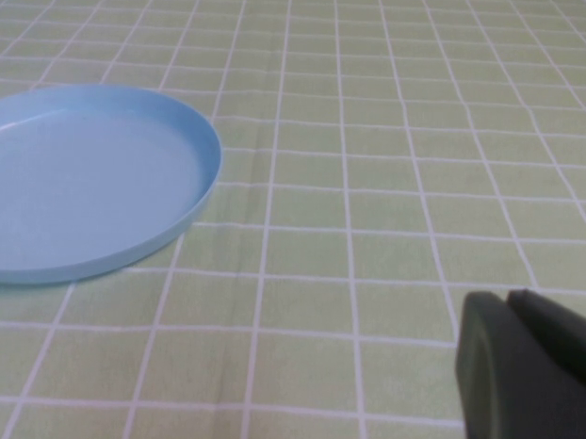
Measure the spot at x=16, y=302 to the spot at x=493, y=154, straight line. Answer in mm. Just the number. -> 326
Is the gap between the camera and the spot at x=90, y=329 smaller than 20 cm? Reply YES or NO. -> NO.
